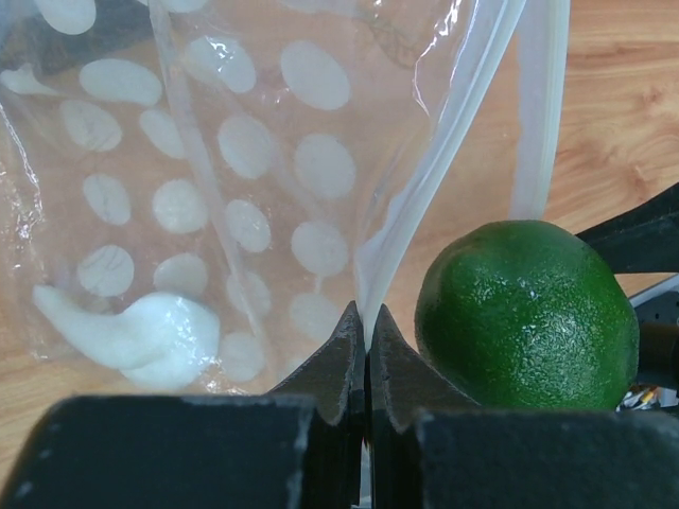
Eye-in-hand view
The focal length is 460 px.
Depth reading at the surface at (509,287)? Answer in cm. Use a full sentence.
The surface at (509,287) has a depth from the camera of 12.1 cm.

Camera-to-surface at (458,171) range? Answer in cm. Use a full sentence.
Along the camera's viewing axis, the surface at (458,171) is 38.5 cm out.

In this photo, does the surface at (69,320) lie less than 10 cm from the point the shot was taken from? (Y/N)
N

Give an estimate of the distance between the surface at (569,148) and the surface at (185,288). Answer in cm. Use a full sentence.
The Euclidean distance from the surface at (569,148) to the surface at (185,288) measures 37.4 cm.

